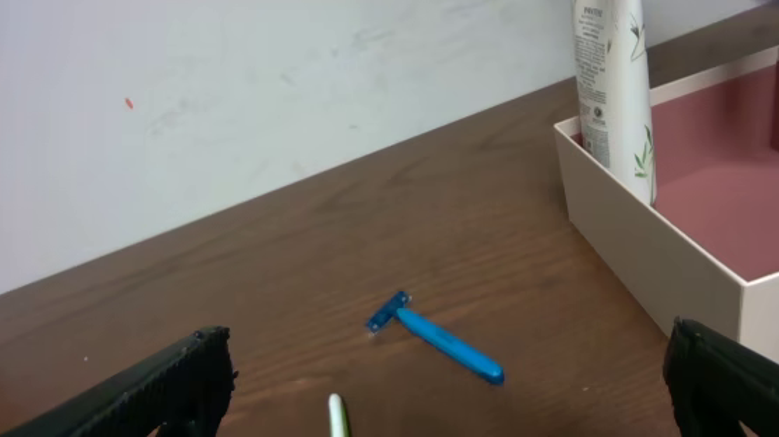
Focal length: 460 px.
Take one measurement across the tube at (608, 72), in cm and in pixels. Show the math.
Physical size ≈ 4.8 cm
Edges: (576, 75), (646, 69)
Size in the image = √((646 - 576)² + (75 - 69)²) = 70 px
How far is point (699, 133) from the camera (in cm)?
37.3
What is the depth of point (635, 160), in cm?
31.1
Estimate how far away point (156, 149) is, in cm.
55.2
